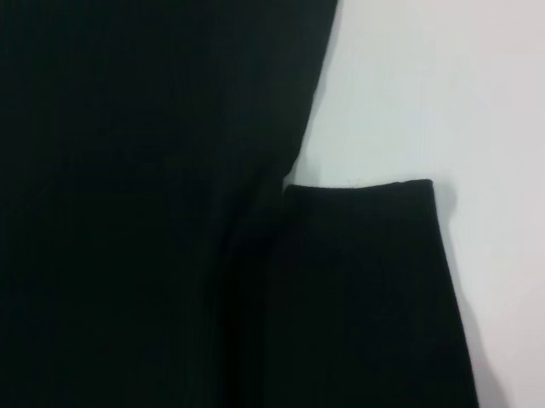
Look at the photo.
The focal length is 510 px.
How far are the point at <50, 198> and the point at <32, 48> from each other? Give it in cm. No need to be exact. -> 10
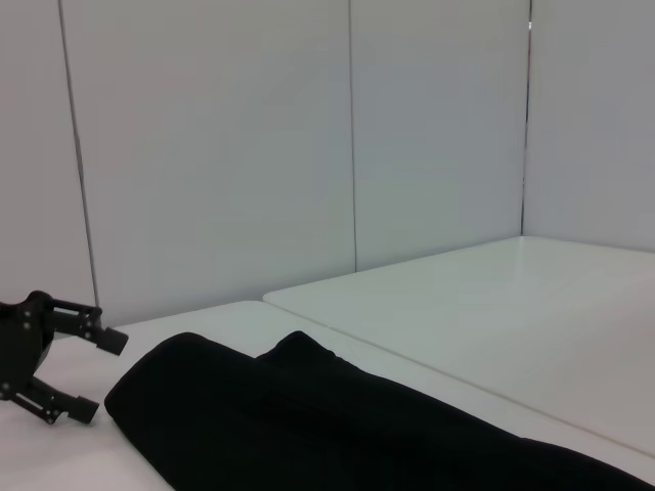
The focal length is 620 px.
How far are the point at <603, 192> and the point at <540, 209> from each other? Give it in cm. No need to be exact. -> 13
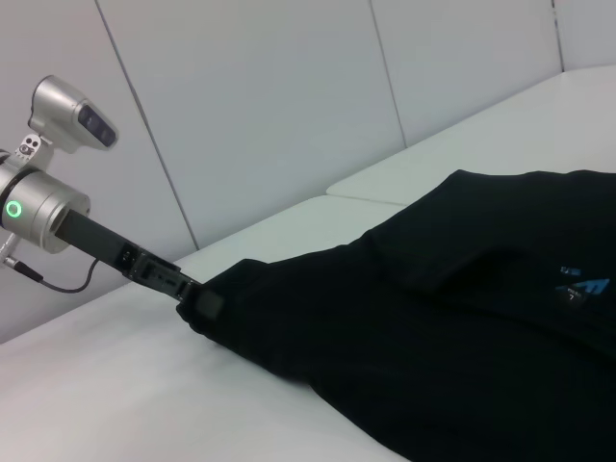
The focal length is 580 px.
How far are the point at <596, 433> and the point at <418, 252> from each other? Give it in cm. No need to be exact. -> 29
